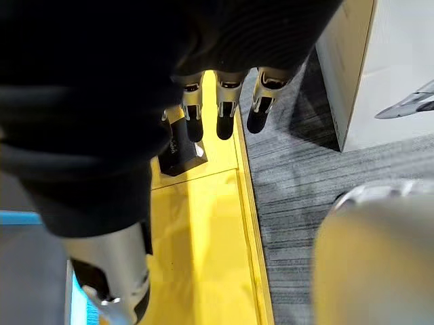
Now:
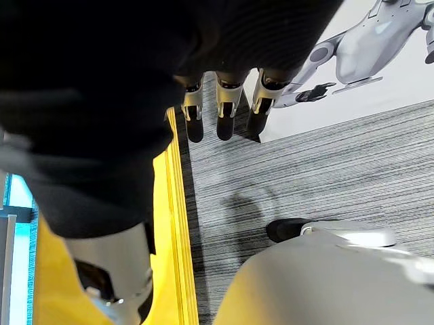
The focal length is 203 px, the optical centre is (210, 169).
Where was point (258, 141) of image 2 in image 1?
[338, 150]
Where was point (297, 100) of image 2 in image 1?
[420, 108]
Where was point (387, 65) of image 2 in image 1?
out of view
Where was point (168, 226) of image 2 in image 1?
[247, 256]
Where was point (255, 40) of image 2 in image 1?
on the gripper
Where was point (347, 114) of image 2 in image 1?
out of view
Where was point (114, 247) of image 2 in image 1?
on the gripper
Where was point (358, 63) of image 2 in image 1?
out of view
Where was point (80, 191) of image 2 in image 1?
on the gripper
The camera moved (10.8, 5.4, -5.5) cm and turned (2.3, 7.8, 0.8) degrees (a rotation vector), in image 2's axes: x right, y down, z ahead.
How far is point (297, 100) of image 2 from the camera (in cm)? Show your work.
Same point in image 1: (420, 108)
Lens distortion: too large to triangulate
Depth by eye ≈ 41.7 cm
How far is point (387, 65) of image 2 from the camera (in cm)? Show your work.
Same point in image 1: out of view, so can't triangulate
Depth by eye ≈ 34.6 cm
